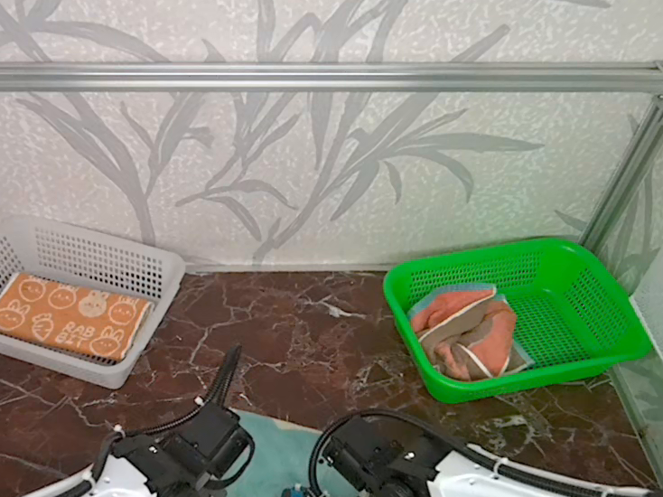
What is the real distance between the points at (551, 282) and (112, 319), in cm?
78.2
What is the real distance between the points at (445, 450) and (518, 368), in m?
0.532
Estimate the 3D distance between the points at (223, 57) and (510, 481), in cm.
70.6
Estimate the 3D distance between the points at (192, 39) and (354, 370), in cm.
57.0
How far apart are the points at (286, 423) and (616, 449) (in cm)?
50.1
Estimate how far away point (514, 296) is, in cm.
119.2
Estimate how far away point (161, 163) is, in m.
1.112
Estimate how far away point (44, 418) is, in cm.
104.6
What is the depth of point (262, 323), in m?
1.171
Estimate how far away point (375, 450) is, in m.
0.718
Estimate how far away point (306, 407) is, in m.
1.057
